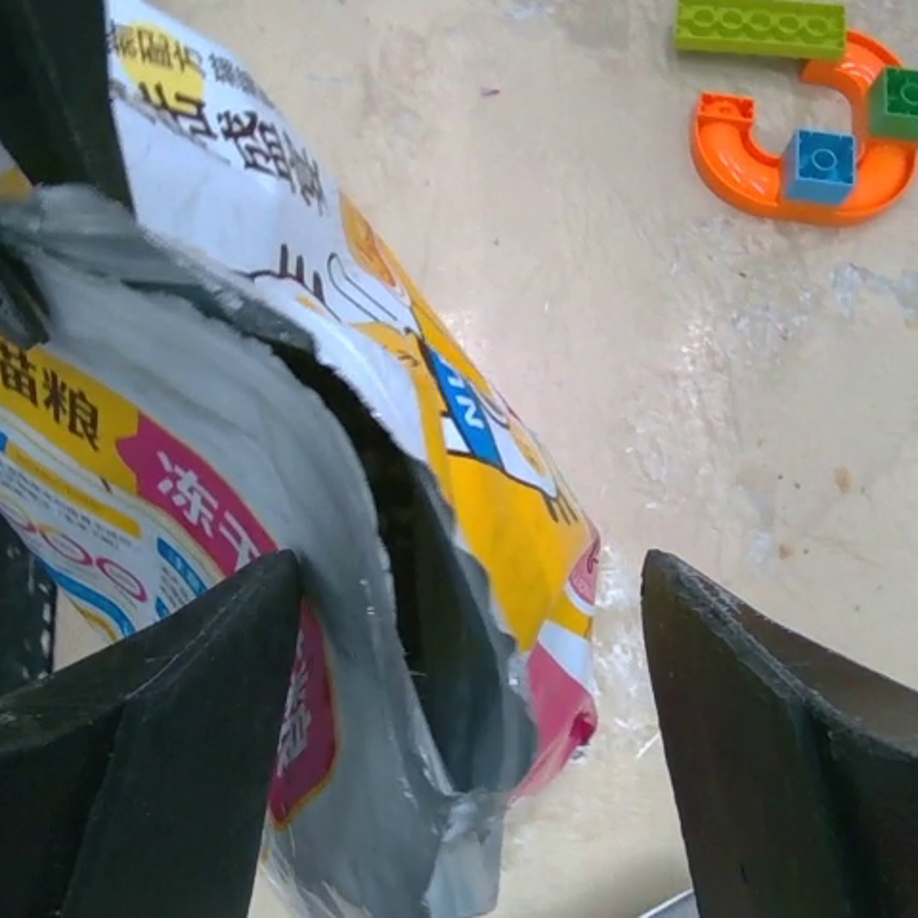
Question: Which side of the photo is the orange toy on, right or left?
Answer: Right

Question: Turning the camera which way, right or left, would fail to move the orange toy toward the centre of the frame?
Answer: Left

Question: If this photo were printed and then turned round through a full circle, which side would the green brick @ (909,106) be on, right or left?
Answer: Right

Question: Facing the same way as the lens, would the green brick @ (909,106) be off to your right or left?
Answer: Right

